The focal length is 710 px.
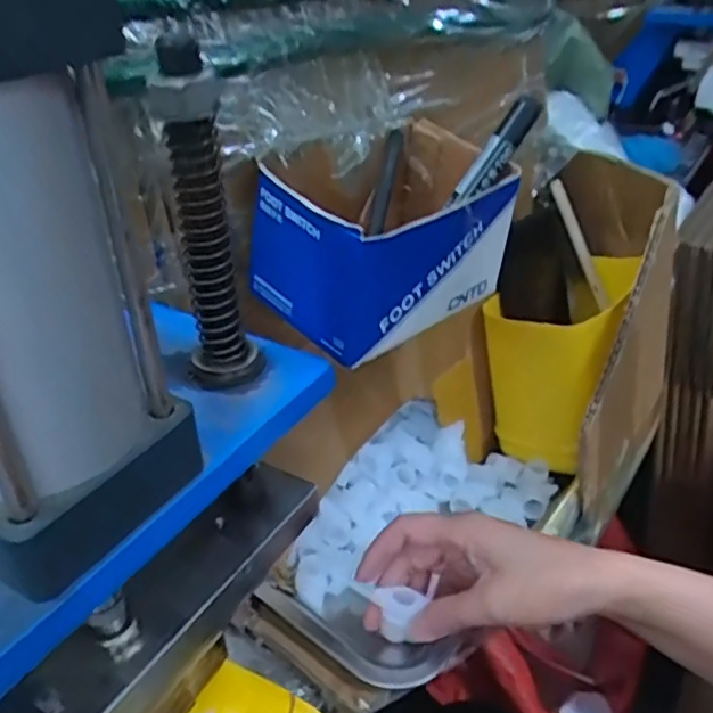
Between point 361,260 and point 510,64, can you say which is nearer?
point 361,260

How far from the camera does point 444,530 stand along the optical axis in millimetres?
417

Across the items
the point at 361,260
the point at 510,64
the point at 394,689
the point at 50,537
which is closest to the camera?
the point at 50,537

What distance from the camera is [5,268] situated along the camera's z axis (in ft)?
0.597

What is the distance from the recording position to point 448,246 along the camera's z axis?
1.117 feet

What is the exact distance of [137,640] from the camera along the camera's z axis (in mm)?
293

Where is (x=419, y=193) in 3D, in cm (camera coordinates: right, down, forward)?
(3.7, -9.6, 41.6)

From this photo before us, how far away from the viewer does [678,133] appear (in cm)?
122.7

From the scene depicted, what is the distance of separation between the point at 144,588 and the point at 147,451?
107 millimetres

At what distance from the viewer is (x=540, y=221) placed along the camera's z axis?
58.6cm

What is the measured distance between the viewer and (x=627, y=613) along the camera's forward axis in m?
0.390

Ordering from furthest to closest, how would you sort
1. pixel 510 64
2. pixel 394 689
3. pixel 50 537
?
pixel 510 64, pixel 394 689, pixel 50 537

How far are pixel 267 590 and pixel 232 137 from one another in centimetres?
28.6

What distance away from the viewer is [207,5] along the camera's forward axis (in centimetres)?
31.3

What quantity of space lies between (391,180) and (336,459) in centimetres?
18.3

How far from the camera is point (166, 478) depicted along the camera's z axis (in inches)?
9.71

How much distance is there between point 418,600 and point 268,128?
0.929 feet

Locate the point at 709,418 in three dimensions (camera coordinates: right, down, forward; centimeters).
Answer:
(47.2, 8.3, 94.5)

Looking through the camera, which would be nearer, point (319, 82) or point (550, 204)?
point (319, 82)

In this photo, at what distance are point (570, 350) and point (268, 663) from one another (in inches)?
11.68

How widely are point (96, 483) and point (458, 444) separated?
35.5 centimetres

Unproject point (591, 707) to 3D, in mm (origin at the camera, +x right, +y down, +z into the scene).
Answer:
(293, 438, 880)

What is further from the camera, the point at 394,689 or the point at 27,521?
the point at 394,689
